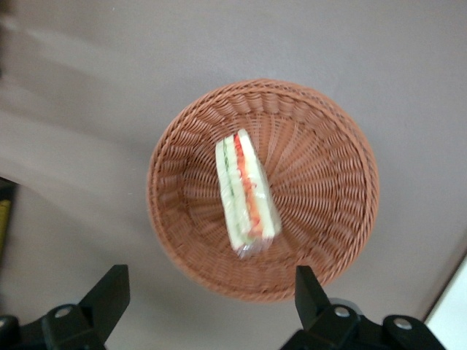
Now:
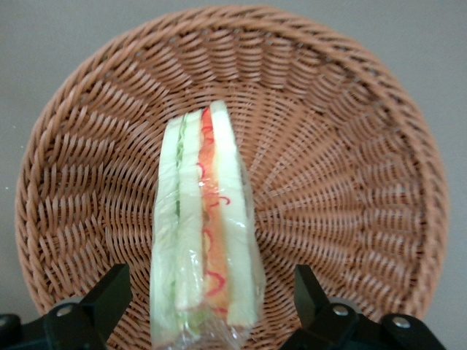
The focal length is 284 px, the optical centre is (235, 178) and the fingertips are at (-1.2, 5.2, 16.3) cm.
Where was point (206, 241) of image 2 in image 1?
[248, 205]
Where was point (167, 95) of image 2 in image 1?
[211, 127]
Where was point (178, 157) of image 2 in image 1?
[226, 166]
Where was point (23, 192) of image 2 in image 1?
[151, 176]
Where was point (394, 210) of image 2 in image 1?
[352, 173]
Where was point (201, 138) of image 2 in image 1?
[236, 153]
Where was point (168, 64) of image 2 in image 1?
[212, 114]
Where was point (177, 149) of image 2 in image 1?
[225, 161]
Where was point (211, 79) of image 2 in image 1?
[235, 114]
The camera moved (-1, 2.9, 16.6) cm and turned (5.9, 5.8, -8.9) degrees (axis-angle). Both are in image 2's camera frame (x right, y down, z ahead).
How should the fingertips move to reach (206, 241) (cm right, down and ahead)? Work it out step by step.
In image 1: (248, 205)
Lens distortion: small
With the camera's turn undone = (248, 205) rotated by (-5.9, -5.8, 8.9) degrees = (213, 234)
Shift in x = 213 - 206 = 7 px, too small to triangulate
Depth ≈ 13.7 cm
Right of the camera = (x - centre x) * depth / focal length = (206 - 235) * 13.7 / 284 = -1.4 cm
Down from the camera = (y - centre y) * depth / focal length = (241 - 178) * 13.7 / 284 = 3.0 cm
From the fingertips = (right, down, depth) - fingertips = (-1.4, 3.0, 13.7) - (-1.2, 5.2, 16.3) = (-0.2, -2.2, -2.6) cm
Between the fingers? no
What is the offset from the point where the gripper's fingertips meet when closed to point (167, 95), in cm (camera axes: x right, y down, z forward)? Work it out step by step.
In image 1: (211, 127)
Lens distortion: small
With the camera's turn undone = (211, 127) rotated by (-5.9, -5.8, 8.9) degrees = (188, 151)
Shift in y = 151 - 95 = 56 px
Pixels from centre = 151 - 178 = -27 px
Depth = (focal length * move down - pixels from centre * move ahead) / shift = (284 * 2.9 - (-27) * 16.6) / 56 = (823.6 - (-448.2)) / 56 = 1271.8 / 56 = 22.7 cm
Right of the camera = (x - centre x) * depth / focal length = (167 - 235) * 22.7 / 284 = -5.4 cm
Down from the camera = (y - centre y) * depth / focal length = (95 - 178) * 22.7 / 284 = -6.6 cm
From the fingertips = (right, down, depth) - fingertips = (-5.4, -6.6, 22.7) - (-1.2, 5.2, 16.3) = (-4.2, -11.8, 6.4) cm
Between the fingers? no
